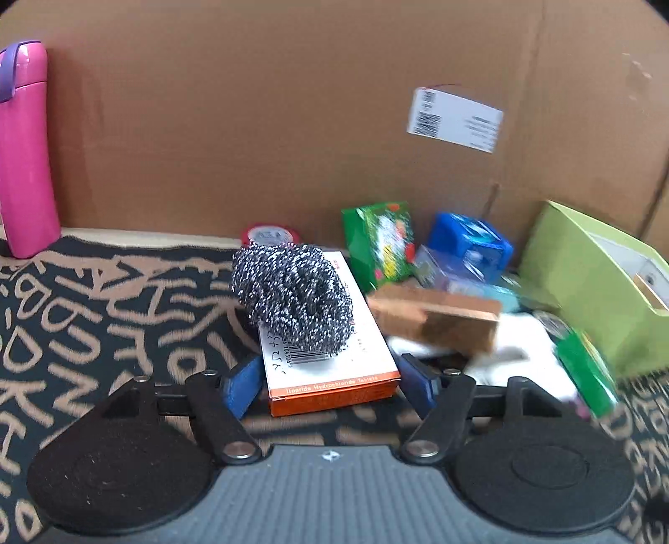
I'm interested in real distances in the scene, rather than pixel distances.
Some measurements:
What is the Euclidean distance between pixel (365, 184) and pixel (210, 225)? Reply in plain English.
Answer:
Approximately 14 centimetres.
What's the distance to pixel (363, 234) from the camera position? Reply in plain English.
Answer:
Around 21 centimetres.
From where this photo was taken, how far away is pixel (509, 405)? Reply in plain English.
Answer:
Approximately 7 centimetres.
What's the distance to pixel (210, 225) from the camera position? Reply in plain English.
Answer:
It's about 26 centimetres away.
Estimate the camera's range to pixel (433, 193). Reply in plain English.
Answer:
About 25 centimetres from the camera.
